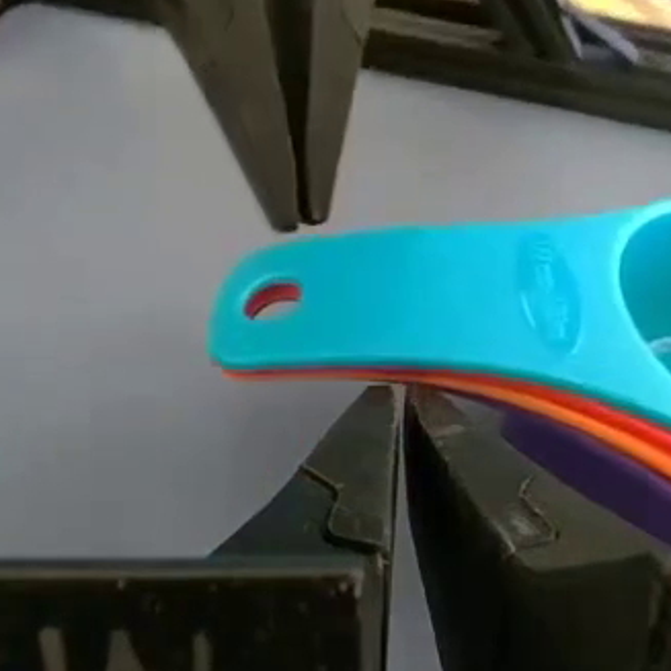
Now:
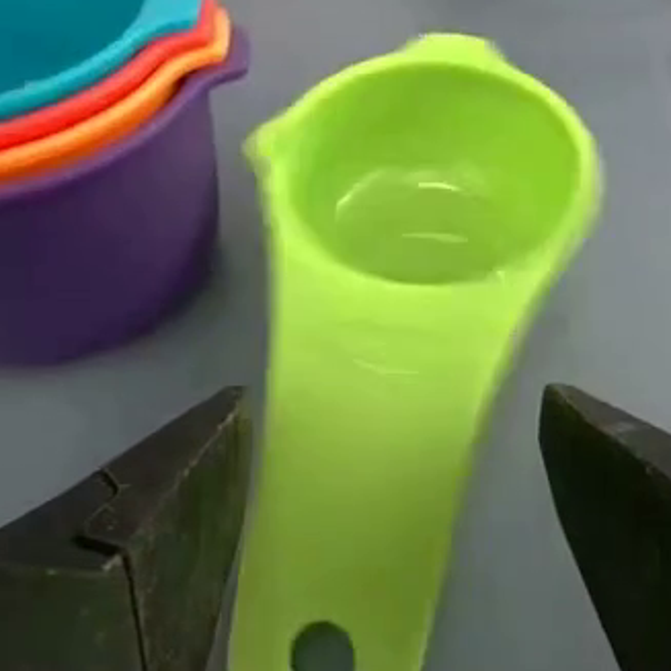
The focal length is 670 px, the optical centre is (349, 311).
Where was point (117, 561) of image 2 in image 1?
on the gripper
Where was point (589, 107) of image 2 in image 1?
out of view
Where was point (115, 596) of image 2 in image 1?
on the gripper
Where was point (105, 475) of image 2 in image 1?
on the gripper
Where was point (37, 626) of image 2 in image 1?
on the gripper
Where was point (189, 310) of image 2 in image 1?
out of view
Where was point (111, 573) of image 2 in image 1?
on the gripper
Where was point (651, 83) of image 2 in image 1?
out of view
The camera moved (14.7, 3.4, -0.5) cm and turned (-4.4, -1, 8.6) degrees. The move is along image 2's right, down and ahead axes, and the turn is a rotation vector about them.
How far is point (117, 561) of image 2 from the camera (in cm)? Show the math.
Same point in image 1: it moves with the camera, so can't triangulate
Depth: about 5.8 cm
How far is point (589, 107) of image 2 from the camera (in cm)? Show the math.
Same point in image 1: out of view, so can't triangulate
Depth: about 20.7 cm
